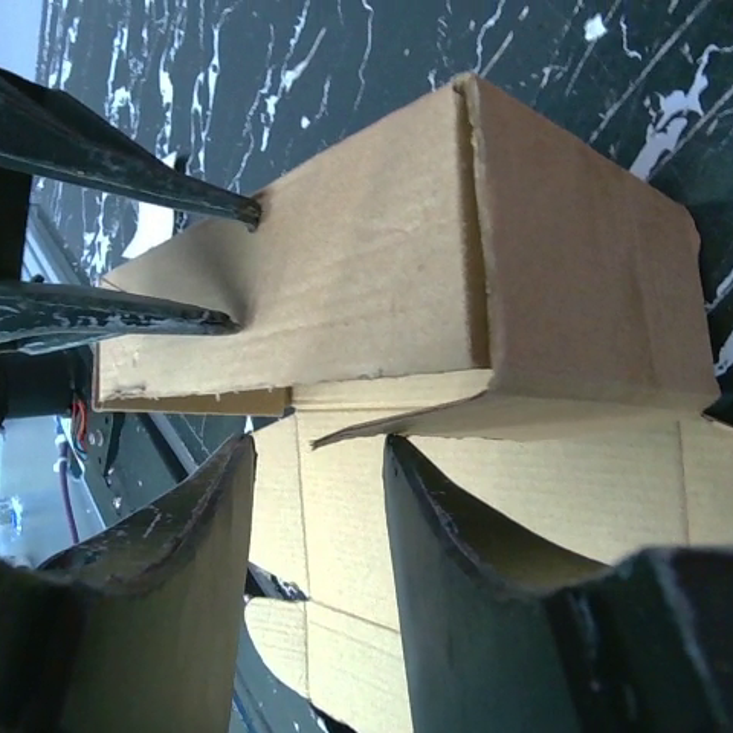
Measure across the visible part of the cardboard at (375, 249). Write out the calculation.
Physical size ≈ 14.3 cm
Edge pixels: (174, 238), (695, 269)
Apparent size = √((695 − 174)² + (269 − 238)²) = 522 px
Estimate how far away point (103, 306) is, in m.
0.136
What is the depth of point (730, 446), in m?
0.148
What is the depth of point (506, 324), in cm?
9.7
